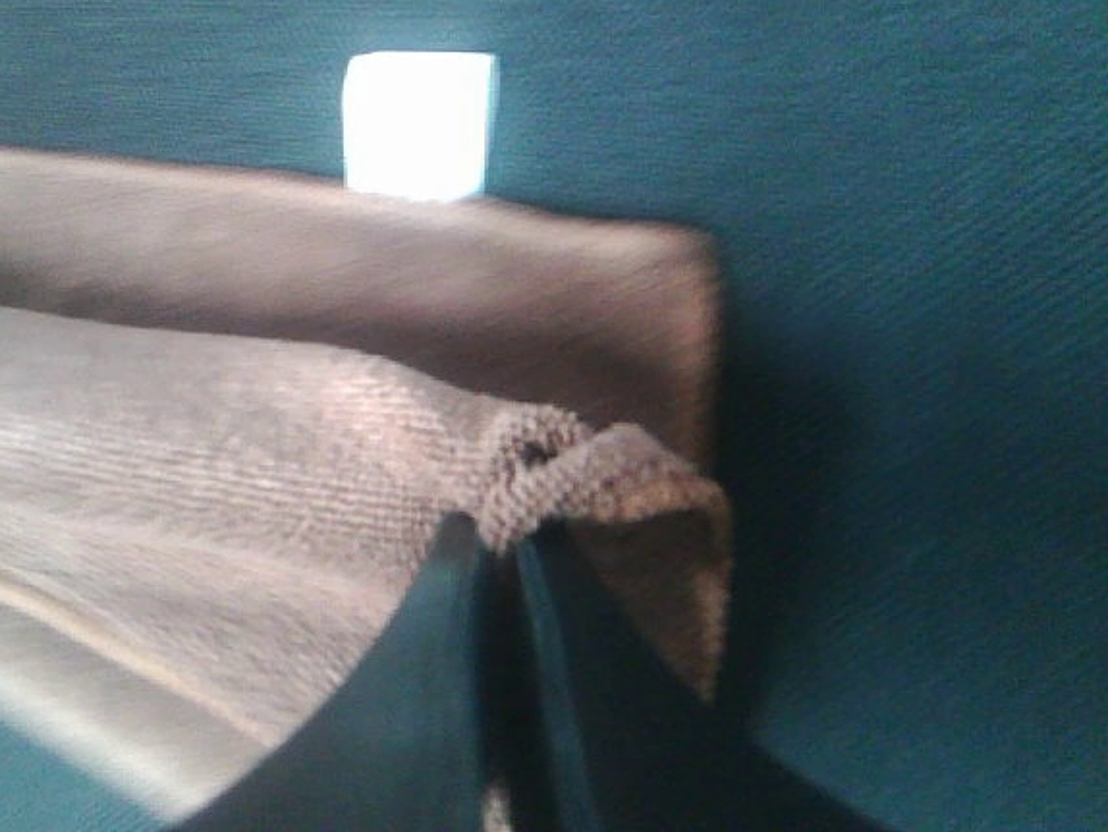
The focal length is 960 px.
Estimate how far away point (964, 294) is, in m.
0.116
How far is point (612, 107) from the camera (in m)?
0.134
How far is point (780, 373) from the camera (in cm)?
12.6
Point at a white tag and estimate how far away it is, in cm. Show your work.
Position in the image: (421, 122)
Edge pixels: (417, 199), (420, 53)
Size in the image = √((420 − 417)² + (199 − 53)²) = 146 px
True size ≈ 2.2 cm
Depth = focal length × true size ÷ size in the image = 960 × 2.2 ÷ 146 = 14.5 cm
